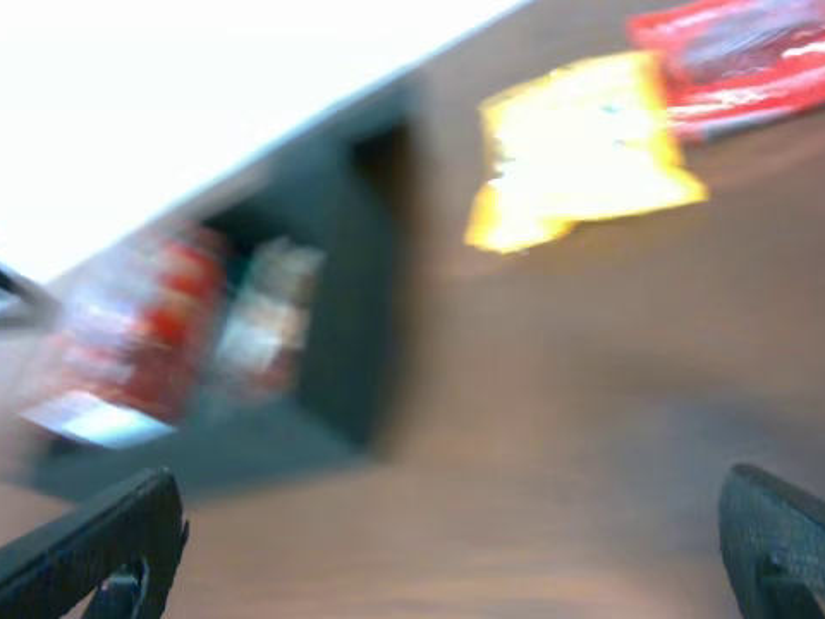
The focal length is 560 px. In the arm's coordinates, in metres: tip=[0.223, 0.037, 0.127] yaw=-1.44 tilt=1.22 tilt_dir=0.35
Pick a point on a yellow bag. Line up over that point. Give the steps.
Yellow bag: pixel (586, 160)
Spot straight below the gripper: below the image
Offset right in the image: about 0.027 m
Offset up in the image: about 0.228 m
Image right, in the arm's axes = (cos(yaw), sin(yaw)) = (cos(-1.44), sin(-1.44)) = (0.130, -0.991)
Image up, in the arm's axes = (-sin(yaw), cos(yaw)) = (0.991, 0.130)
Move = offset right * image right + offset up * image up = 0.027 * (0.130, -0.991) + 0.228 * (0.991, 0.130) = (0.229, 0.003) m
New position = tip + move = (0.223, 0.037) + (0.229, 0.003) = (0.452, 0.040) m
Distance to move = sqrt(0.229^2 + 0.003^2) = 0.229 m
Lined up to begin with (within 0.02 m)? 0.229 >= 0.02, so no
